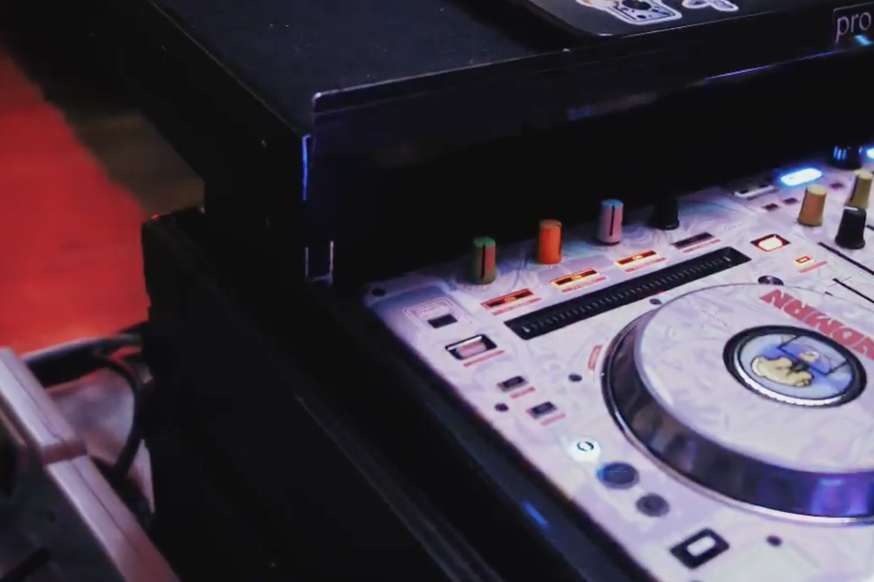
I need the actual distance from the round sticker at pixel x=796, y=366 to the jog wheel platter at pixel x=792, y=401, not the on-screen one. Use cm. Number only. 3
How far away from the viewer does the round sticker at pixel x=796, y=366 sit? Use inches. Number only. 21
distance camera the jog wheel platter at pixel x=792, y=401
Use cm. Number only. 51
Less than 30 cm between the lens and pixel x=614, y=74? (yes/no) No.
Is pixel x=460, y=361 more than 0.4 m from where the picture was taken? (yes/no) Yes.
